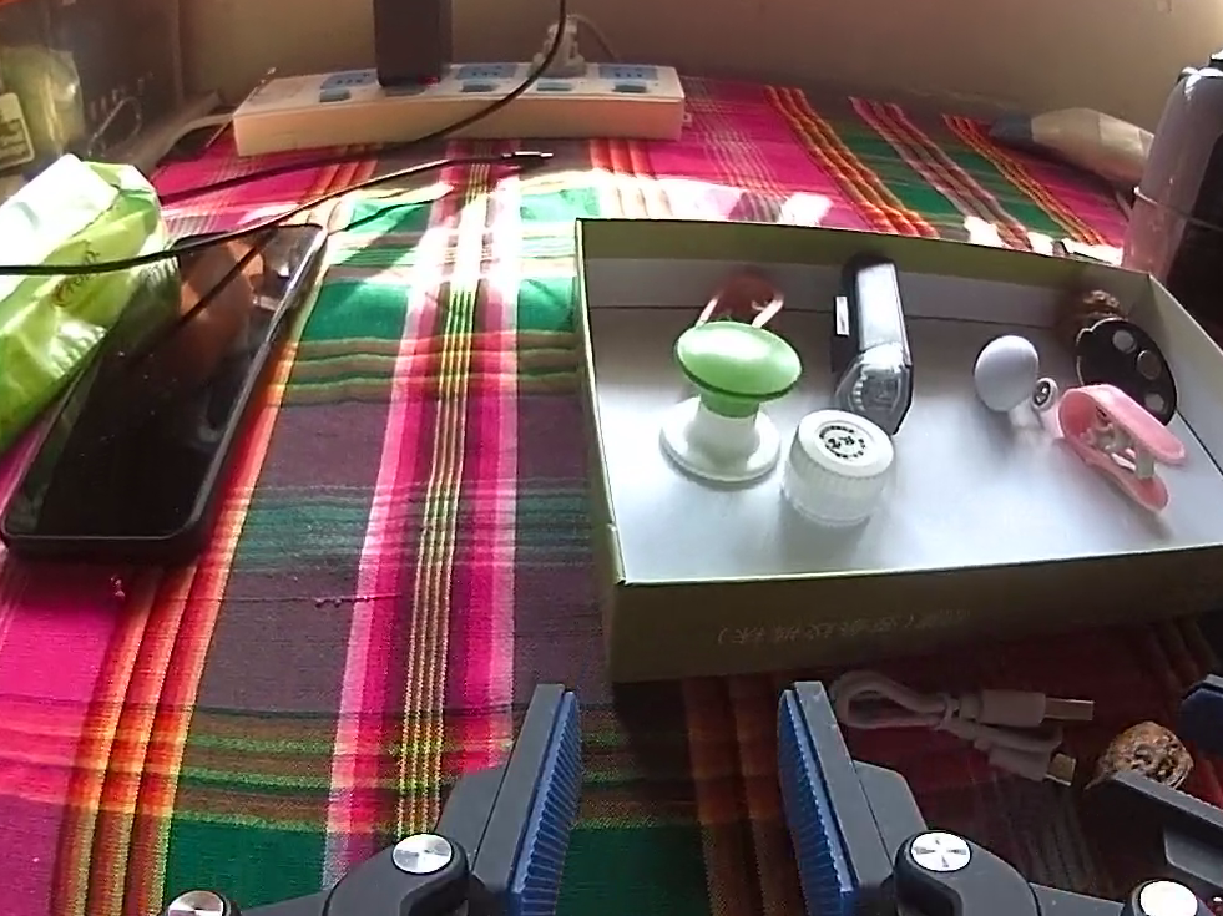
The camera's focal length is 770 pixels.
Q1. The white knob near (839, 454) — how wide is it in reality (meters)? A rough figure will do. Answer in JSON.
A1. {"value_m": 0.03}

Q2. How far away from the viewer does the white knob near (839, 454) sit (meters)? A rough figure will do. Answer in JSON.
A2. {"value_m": 0.19}

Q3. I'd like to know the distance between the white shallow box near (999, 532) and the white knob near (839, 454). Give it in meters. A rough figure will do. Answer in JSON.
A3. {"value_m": 0.06}

